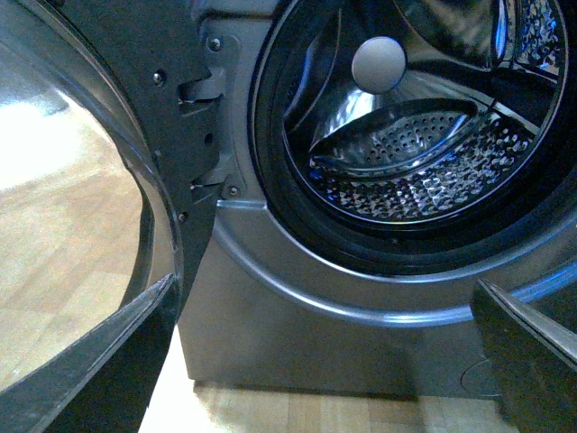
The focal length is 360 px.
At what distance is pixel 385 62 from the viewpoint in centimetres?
71.9

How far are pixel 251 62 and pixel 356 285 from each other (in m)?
0.300

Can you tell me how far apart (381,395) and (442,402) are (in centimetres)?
10.2

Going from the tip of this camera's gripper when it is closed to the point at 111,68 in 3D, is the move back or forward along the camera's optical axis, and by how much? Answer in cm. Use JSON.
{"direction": "forward", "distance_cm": 11.2}

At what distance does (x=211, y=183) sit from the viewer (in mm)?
366

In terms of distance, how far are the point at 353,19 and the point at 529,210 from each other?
0.472 metres

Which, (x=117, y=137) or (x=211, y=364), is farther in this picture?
(x=211, y=364)

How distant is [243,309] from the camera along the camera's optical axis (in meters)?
0.502

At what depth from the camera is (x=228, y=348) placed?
21.86 inches

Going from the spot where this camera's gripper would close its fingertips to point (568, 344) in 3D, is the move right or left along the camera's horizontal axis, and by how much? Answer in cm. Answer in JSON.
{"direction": "right", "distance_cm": 4.6}

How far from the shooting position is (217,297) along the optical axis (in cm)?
49.0

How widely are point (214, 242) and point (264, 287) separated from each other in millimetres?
95

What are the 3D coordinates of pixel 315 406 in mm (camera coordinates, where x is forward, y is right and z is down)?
(604, 47, 311)

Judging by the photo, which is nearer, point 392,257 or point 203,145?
point 203,145

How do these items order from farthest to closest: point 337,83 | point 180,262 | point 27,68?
1. point 337,83
2. point 180,262
3. point 27,68

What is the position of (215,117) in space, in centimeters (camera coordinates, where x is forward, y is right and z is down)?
(34.7, -7.0, -10.0)

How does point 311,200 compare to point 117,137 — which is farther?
point 311,200

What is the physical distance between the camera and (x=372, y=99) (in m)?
0.779

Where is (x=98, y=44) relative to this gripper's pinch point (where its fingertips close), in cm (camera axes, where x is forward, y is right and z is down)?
(10.1, -11.8, -11.9)

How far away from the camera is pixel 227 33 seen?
1.024ft

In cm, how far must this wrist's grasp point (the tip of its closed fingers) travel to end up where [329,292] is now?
39.3

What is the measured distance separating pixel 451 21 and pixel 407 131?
21.8cm

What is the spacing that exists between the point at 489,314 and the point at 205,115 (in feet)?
0.931

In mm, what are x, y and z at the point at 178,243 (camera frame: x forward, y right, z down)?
(239, -73, 14)

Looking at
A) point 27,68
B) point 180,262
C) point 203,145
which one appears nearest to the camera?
point 27,68

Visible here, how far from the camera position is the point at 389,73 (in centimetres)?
73.4

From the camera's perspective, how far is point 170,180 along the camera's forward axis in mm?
289
